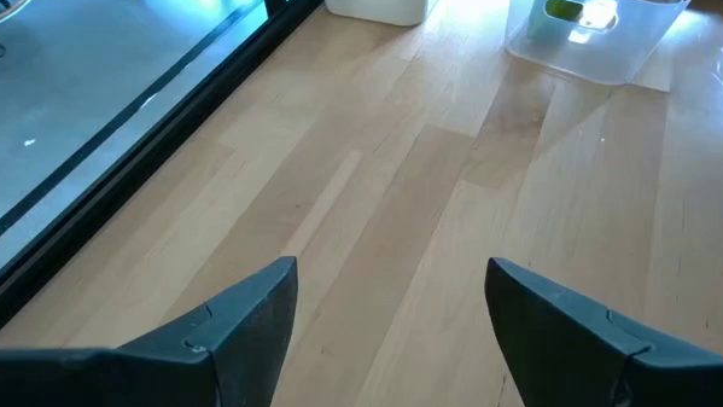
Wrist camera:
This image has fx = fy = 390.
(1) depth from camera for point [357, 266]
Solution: 0.276m
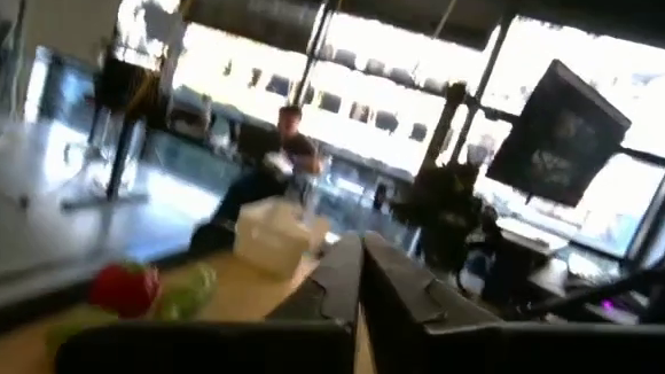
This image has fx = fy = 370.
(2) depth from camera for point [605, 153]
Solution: 1.255m
